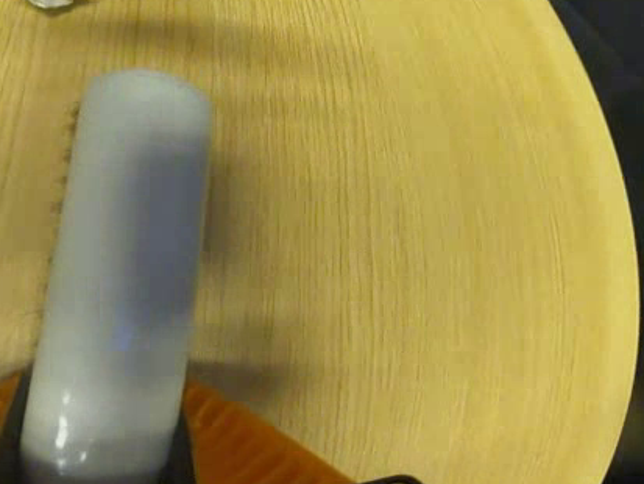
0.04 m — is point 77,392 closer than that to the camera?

No.

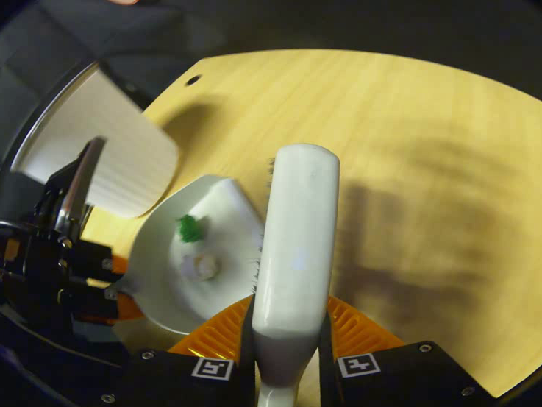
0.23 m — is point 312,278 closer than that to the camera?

Yes.

